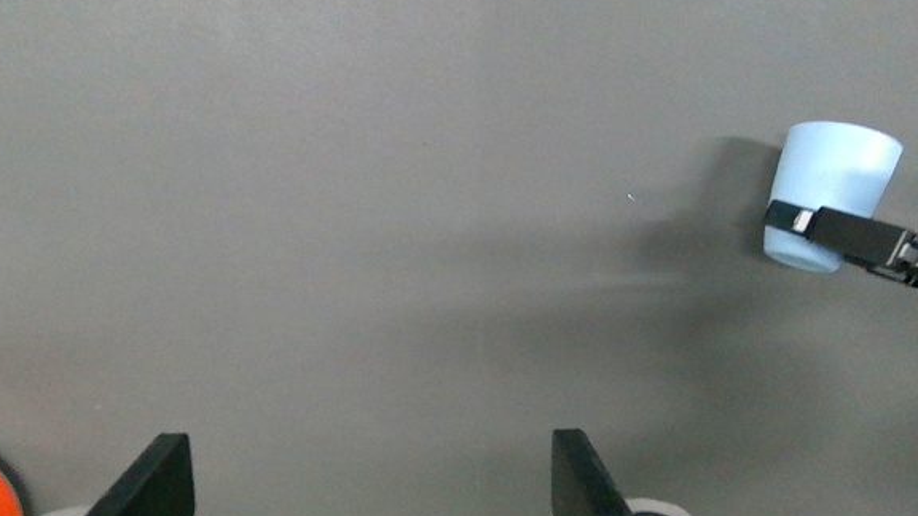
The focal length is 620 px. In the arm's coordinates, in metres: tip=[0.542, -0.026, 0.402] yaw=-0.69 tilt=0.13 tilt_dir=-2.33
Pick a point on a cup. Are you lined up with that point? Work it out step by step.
Cup: pixel (835, 183)
Where the gripper would land: (405, 211)
Error right in the picture ≈ 0.320 m
Error up in the picture ≈ 0.033 m
Picture right, in the arm's axes = (cos(yaw), sin(yaw)) = (cos(-0.69), sin(-0.69)) = (0.771, -0.637)
Picture up, in the arm's axes = (-sin(yaw), cos(yaw)) = (0.637, 0.771)
Move = error right × picture right + error up × picture up = 0.320 × (0.771, -0.637) + 0.033 × (0.637, 0.771) = (0.268, -0.178) m
New position = tip + move = (0.542, -0.026) + (0.268, -0.178) = (0.810, -0.204) m
Length of the move = √(0.268² + (-0.178)²) = 0.322 m
Lined up (within 0.02 m)? 0.322 ≥ 0.02, so no
